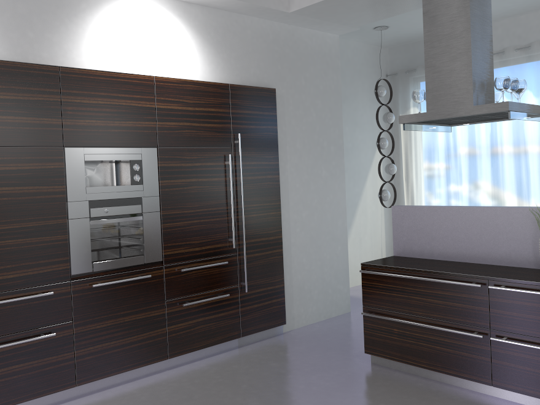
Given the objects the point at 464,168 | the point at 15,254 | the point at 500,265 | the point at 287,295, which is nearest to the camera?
the point at 15,254

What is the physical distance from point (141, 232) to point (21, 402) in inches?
58.4

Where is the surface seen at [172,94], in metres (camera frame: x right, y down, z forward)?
(-0.84, -0.92, 4.66)

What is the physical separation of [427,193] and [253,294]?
371 centimetres

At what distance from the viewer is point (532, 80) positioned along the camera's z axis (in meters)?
6.72

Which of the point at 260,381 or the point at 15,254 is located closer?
the point at 15,254

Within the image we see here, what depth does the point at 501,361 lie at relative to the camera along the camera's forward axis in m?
3.75

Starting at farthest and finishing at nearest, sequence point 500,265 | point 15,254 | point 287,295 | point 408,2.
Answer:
point 287,295
point 408,2
point 500,265
point 15,254

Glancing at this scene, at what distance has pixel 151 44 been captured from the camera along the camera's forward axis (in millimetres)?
4586

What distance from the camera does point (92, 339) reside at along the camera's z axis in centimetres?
419

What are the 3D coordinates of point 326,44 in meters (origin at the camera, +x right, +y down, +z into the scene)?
(0.64, -1.78, 6.09)

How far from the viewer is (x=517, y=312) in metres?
3.64

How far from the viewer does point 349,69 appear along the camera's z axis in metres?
7.71

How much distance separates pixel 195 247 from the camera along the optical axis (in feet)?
15.9

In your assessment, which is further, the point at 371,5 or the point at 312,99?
the point at 312,99

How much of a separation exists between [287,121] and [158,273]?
2.13 metres

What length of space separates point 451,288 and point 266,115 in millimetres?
2457

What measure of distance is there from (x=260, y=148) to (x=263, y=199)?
1.65ft

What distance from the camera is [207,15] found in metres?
4.98

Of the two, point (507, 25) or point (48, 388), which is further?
point (507, 25)

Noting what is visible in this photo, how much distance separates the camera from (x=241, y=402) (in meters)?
3.94

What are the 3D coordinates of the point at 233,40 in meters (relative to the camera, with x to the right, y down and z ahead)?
(-0.35, -1.56, 5.19)

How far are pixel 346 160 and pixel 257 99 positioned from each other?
8.81ft
